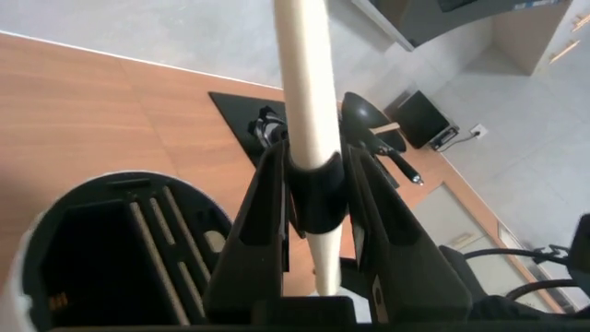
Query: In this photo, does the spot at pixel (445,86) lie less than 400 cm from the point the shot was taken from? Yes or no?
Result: Yes
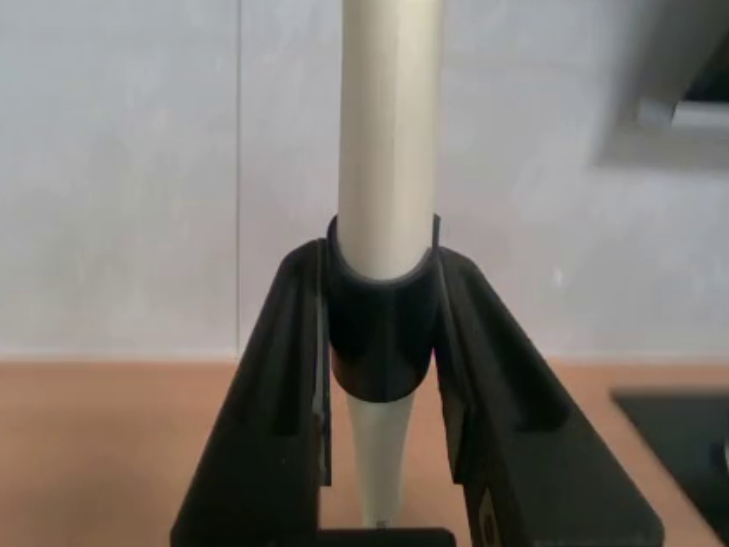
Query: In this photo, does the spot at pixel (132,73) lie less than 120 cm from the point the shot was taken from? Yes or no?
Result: Yes
